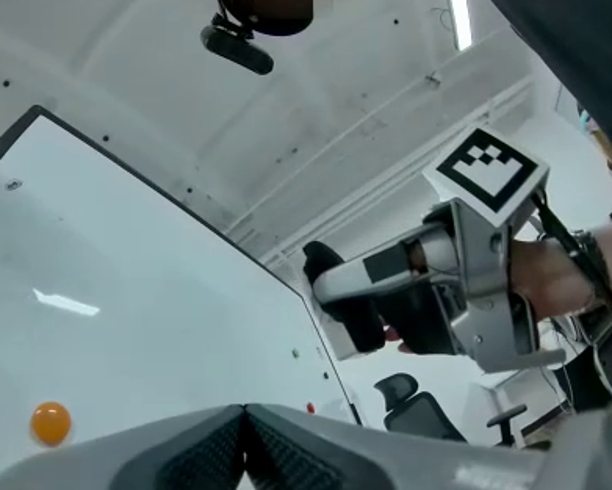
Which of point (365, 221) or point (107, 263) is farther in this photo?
point (365, 221)

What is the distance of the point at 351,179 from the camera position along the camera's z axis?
118.92 inches

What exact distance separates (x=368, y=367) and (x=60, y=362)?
2.699 meters

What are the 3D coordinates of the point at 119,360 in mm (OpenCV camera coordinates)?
(-176, 111, 162)

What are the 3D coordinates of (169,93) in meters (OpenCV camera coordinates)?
(-1.178, -1.516, 1.847)

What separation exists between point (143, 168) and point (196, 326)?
2.635 metres

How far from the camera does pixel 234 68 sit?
2.005 meters

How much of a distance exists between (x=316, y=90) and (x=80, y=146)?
2825 mm

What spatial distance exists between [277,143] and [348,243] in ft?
4.909

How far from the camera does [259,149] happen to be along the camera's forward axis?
276.3cm

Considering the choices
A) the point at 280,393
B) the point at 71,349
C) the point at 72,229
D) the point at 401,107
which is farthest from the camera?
the point at 401,107

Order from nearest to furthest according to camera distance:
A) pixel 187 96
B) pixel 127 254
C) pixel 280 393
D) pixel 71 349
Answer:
pixel 71 349 < pixel 127 254 < pixel 280 393 < pixel 187 96

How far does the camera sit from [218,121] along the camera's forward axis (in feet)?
7.533

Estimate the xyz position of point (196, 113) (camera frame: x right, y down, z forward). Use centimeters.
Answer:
(-102.5, -139.0, 212.0)

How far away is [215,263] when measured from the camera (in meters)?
0.504

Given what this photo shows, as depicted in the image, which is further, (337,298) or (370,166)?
(370,166)

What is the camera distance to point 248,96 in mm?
2275

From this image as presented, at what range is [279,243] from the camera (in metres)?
2.711

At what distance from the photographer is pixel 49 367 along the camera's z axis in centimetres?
9.5

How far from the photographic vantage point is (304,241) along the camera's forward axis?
2764 millimetres

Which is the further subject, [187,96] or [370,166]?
[370,166]

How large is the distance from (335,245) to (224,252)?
2.610 metres

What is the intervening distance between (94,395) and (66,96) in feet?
8.741
